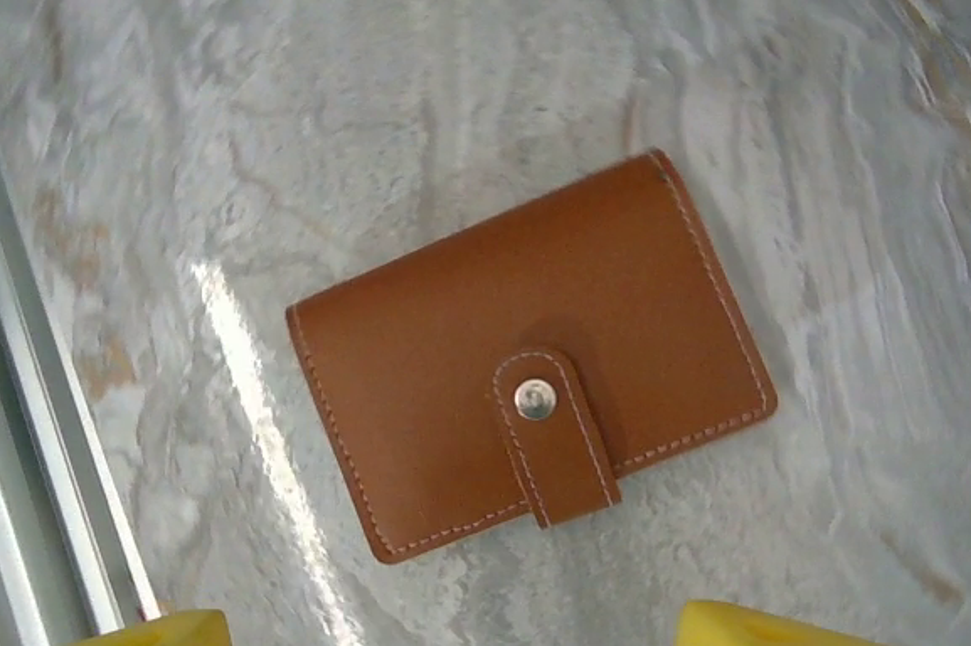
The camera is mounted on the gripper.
What's the z-distance of the wallet at (x=562, y=345) from the camera?
=> Roughly 15.8 cm.
What's the minimum gripper opening that fits around the wallet at (x=562, y=345)?
=> Approximately 10.3 cm.
